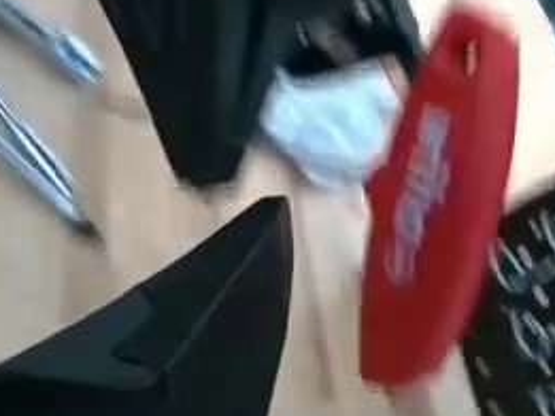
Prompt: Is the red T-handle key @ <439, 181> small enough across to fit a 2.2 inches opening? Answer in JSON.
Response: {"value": true}

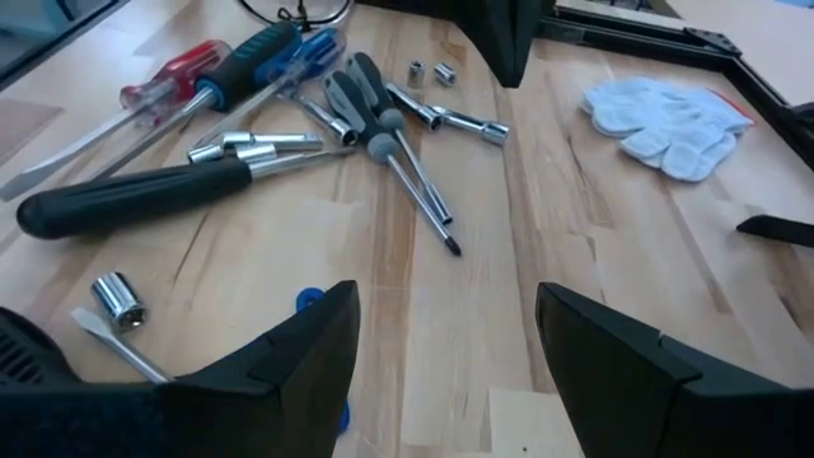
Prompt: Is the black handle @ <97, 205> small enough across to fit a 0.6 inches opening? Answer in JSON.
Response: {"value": false}

